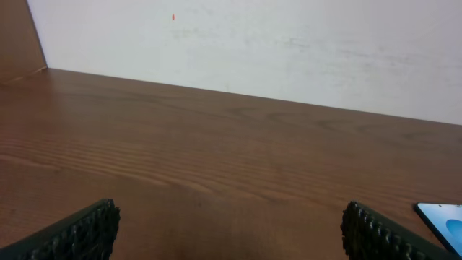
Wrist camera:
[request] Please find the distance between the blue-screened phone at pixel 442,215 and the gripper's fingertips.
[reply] My estimate: 0.368 metres.
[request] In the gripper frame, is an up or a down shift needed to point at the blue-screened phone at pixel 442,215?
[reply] It's down.
